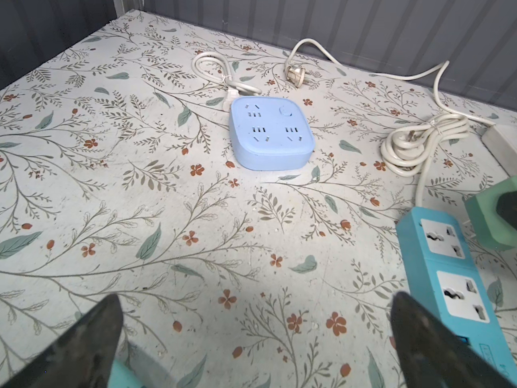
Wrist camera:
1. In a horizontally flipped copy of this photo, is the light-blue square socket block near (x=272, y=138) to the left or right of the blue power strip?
Right.
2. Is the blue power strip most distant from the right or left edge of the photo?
Left.
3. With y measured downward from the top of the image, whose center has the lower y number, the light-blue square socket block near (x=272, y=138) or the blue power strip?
The light-blue square socket block.
